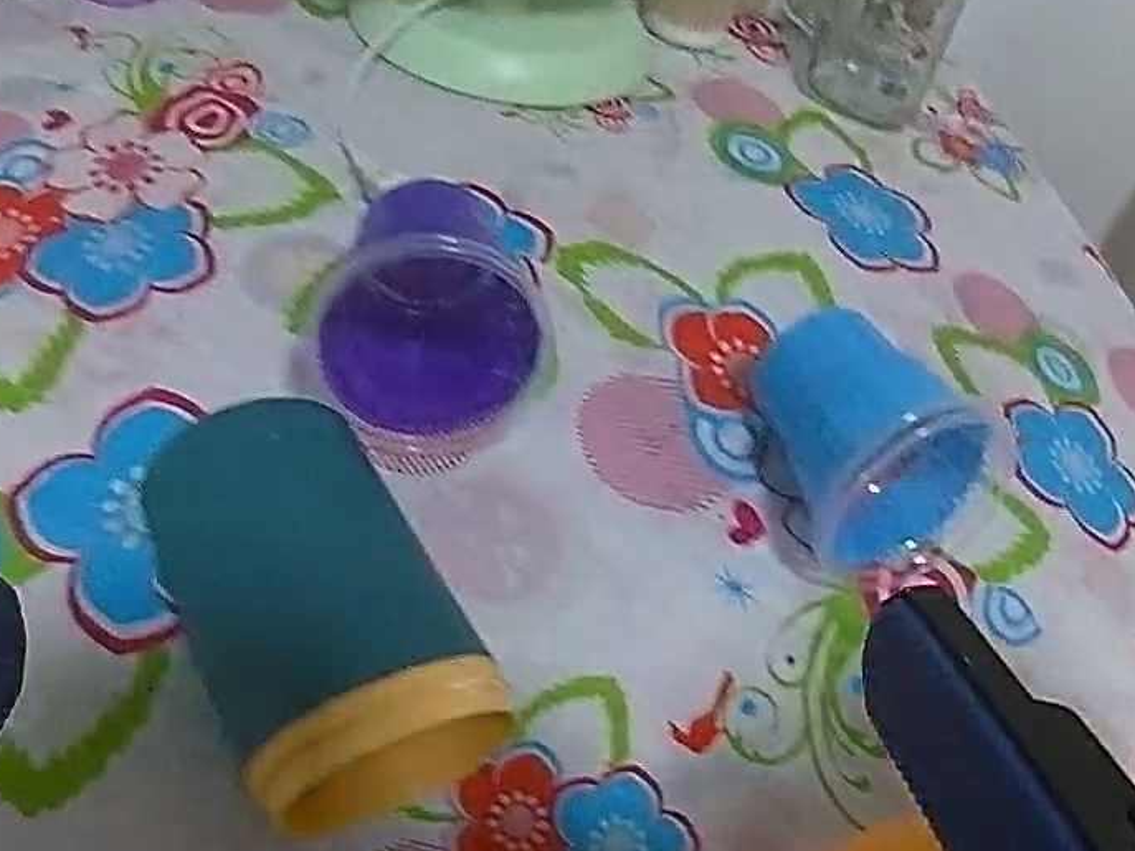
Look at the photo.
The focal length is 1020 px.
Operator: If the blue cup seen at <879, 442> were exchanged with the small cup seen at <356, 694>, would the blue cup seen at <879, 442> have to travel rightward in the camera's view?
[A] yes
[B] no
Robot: B
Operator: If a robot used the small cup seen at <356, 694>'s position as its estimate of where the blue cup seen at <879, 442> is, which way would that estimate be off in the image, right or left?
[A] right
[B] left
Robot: B
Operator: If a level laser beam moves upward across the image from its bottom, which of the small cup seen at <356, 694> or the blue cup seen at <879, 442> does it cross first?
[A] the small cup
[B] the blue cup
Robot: A
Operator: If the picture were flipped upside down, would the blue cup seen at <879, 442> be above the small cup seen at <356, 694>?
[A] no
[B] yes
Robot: A
